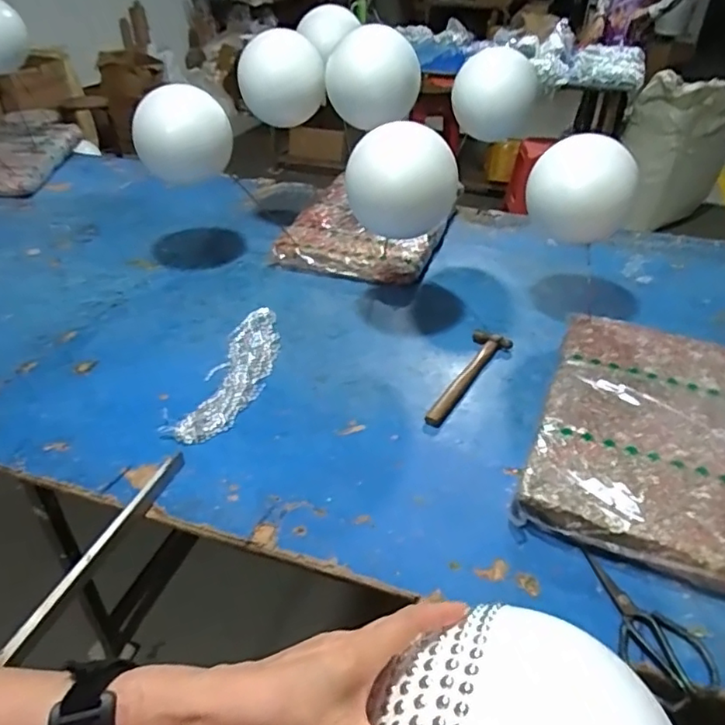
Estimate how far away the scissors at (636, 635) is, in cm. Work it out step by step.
Edge pixels: (581, 546), (710, 699)
True size parallel to the image plane ≈ 22.8 cm
Size in pixels = √((710 − 581)² + (699 − 546)²) = 200 px
Focal length ≈ 580 px
Distance from the camera = focal length × true size / size in pixels = 580 × 22.8 / 200 = 66.1 cm
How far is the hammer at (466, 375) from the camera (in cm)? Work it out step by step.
Edge pixels: (502, 335), (424, 421)
True size parallel to the image plane ≈ 20.4 cm
Size in pixels = √((502 − 424)² + (421 − 335)²) = 116 px
Distance from the camera = focal length × true size / size in pixels = 580 × 20.4 / 116 = 102.0 cm
